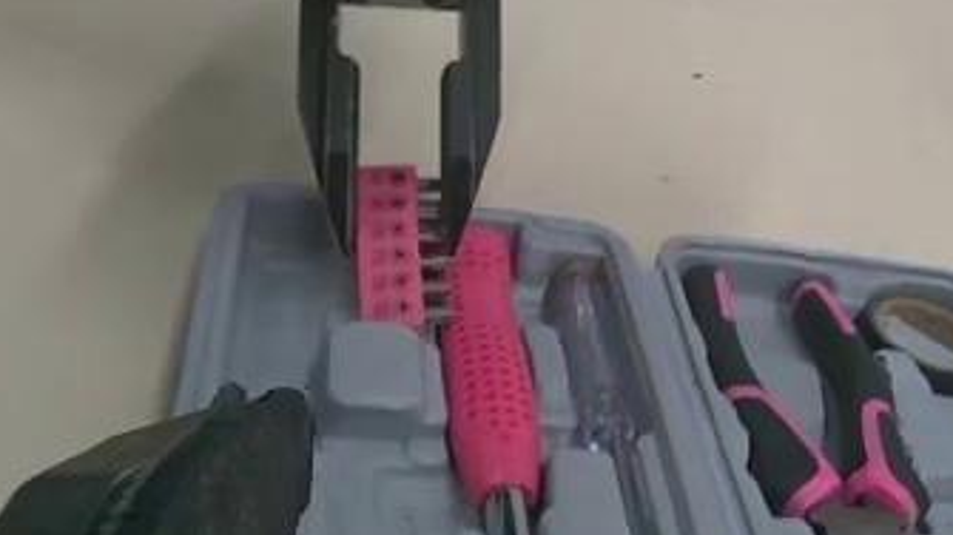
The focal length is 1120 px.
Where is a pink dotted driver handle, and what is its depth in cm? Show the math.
Location: (493, 419)
Endpoints: (444, 372), (529, 364)
Apparent span = √((529 − 444)² + (372 − 364)²) = 85 px
Real span ≈ 2.1 cm
Depth = focal length × real span / apparent span = 1120 × 2.1 / 85 = 27.7 cm
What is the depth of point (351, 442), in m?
0.25
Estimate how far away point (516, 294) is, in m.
0.31
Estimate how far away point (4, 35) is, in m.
0.37
